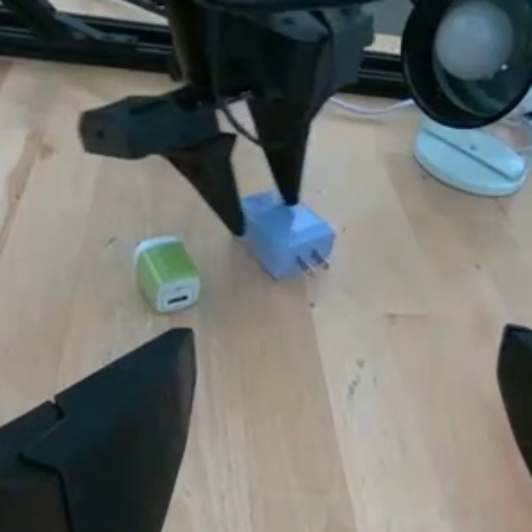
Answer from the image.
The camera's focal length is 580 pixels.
### In a mirror-image copy of the picture, is the adapter farther left than the green block at column 166, row 272?
yes

### To slide the green block at column 166, row 272 toward the centre of the photo, which side of it should I push, left or right?
left

